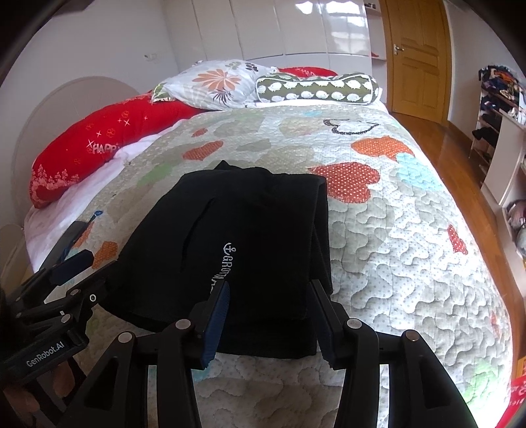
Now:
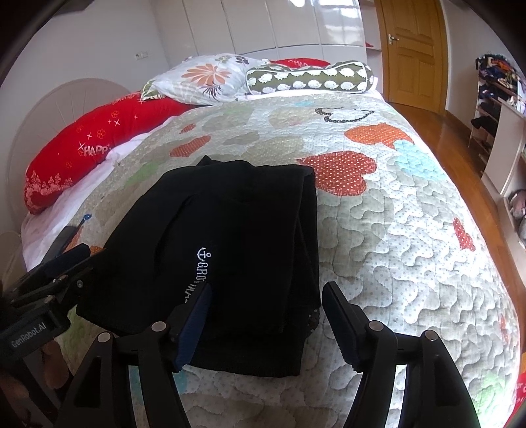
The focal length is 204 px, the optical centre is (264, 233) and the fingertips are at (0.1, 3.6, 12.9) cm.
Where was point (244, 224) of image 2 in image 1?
[268, 224]
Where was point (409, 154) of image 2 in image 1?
[409, 167]
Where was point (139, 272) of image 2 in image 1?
[167, 265]
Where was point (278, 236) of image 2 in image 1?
[299, 235]
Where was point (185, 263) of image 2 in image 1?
[213, 257]
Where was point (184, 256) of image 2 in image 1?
[212, 251]
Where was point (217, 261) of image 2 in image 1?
[240, 256]
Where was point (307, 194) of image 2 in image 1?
[321, 201]
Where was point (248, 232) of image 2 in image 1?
[271, 231]
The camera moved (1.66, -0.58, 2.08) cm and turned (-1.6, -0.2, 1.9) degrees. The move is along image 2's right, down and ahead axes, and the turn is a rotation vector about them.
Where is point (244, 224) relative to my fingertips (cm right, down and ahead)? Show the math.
Match in image 1: (268, 224)
Lens distortion: small
Without the rotation = (268, 224) rotated by (1.6, 0.2, -1.9) degrees = (268, 218)
Shift in x = 268 - 244 = 24 px
Pixels from centre = 268 - 264 = 4 px
Depth = (focal length * move right - pixels from centre * move ahead) / shift = (204 * 1.66 - 4 * 2.08) / 24 = (338.64 - 8.32) / 24 = 330.32 / 24 = 13.8 cm
Right of the camera = (x - centre x) * depth / focal length = (244 - 264) * 13.8 / 204 = -1.4 cm
Down from the camera = (y - centre y) * depth / focal length = (224 - 233) * 13.8 / 204 = -0.6 cm
Offset = (right, down, depth) - fingertips = (-1.4, -0.6, 13.8) - (0.1, 3.6, 12.9) = (-1.5, -4.2, 0.9) cm
Would the fingertips close on that exact spot? no
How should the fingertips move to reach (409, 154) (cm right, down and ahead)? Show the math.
Match in image 1: (409, 167)
Lens distortion: too large to triangulate
Depth by eye ~ 21.1 cm
Right of the camera ~ 19.9 cm
Down from the camera ~ -10.8 cm
Offset = (right, down, depth) - fingertips = (19.9, -10.8, 21.1) - (0.1, 3.6, 12.9) = (19.8, -14.4, 8.2) cm
Would the fingertips close on that exact spot? no
